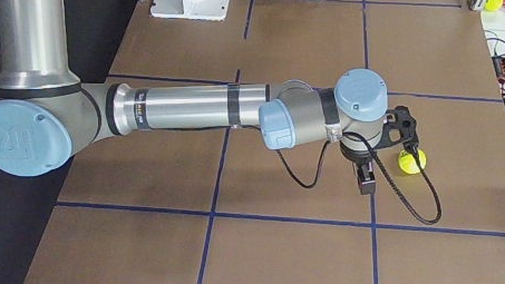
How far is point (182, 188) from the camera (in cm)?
105.9
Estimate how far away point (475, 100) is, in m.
1.218
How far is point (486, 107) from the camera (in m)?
1.204
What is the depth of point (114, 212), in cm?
102.5
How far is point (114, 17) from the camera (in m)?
1.489
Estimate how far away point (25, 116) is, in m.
0.553
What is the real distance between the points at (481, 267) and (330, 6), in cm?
92.7
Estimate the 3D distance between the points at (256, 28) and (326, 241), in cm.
73.4
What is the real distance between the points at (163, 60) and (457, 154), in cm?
91.9
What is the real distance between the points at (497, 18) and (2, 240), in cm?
171.6
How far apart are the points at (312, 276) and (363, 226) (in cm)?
17.2
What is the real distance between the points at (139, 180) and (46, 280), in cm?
29.1
